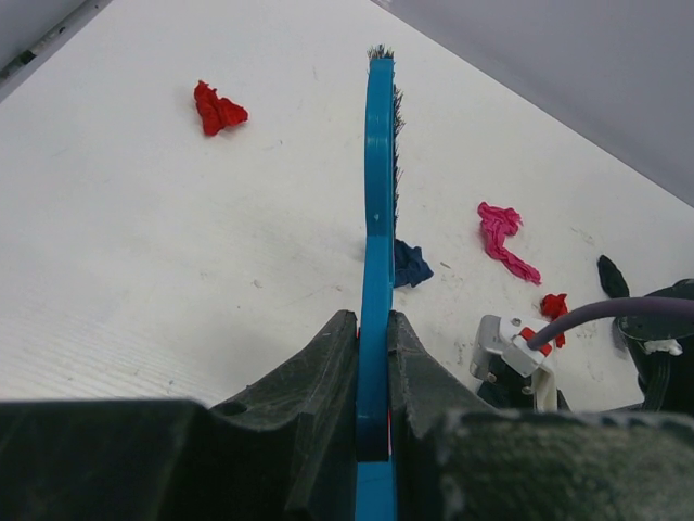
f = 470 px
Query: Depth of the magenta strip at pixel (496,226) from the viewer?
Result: 51.6 centimetres.
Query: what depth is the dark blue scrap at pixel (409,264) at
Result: 42.1 centimetres.
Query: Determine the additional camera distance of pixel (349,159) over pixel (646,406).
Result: 25.2 centimetres.
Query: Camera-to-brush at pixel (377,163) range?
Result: 14.0 centimetres.
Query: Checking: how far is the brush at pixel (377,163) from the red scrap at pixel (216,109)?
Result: 33.4 centimetres.
